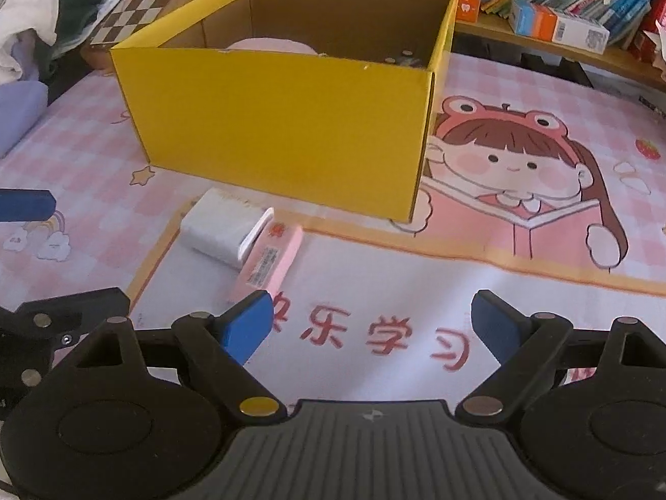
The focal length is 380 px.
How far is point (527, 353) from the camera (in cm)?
7.2
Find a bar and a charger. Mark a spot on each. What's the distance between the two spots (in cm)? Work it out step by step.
Bar: pixel (269, 261), depth ≈ 22.2 cm
Charger: pixel (223, 230), depth ≈ 22.7 cm
Gap across the image ≈ 3.6 cm
Depth gap = 22.7 - 22.2 = 0.5 cm
Straight-line distance = √(gap across the image² + depth gap²) = √(3.6² + 0.5²) = 3.6 cm
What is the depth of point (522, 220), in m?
0.275
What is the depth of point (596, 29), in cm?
43.1
